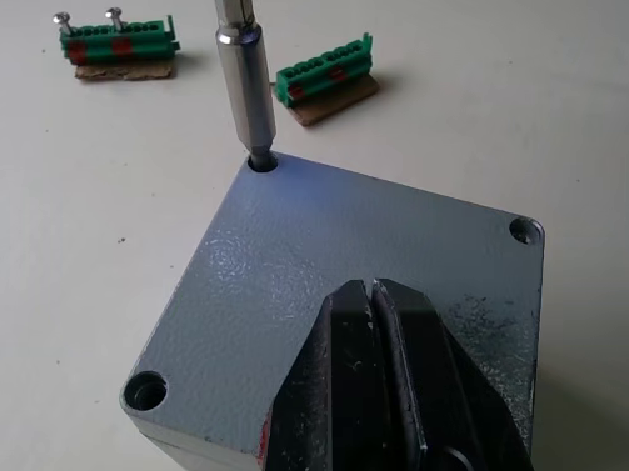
i need the depth for the surface at (500, 297)
Answer in a sentence.
It's 10.9 cm away.
Give an estimate of the distance between the lid @ (323, 239) and the surface at (477, 275). Tell me briefly.
Best guess: 3.7 cm.
Tell me the distance from the viewpoint to the lid @ (323, 239). Answer in a sentence.
It's about 11.7 cm away.
How far back from the lens is the surface at (74, 332)? Tell me briefly.
15.6 cm or so.
If you measured straight from the surface at (74, 332) to the surface at (304, 229) with a ruler, what would you get? Tell me briefly.
Roughly 8.9 cm.
What's the distance from my viewpoint to the surface at (228, 425)? Tell me briefly.
Roughly 9.2 cm.
the surface at (529, 264) or the surface at (166, 31) nearer to camera
Answer in a sentence.
The surface at (529, 264) is nearer the lens.
The surface at (529, 264) to the surface at (166, 31), how far? Tell me briefly.
Estimated: 18.9 cm.
